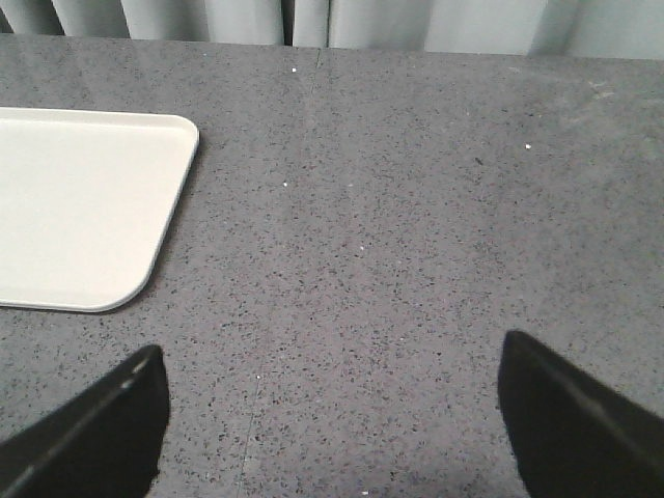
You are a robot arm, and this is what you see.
Guess how far the surface at [210, 79] is from the lens. -> Approx. 566 mm.
Let me know the depth of the surface at [323, 337]. -> Approx. 358 mm.
Is the surface at [531, 145] located more distant from the camera compared to the surface at [53, 75]? Reply YES or NO. -> NO.
How far does the surface at [25, 357] lie from the point of view of this shot? -> Approx. 348 mm.
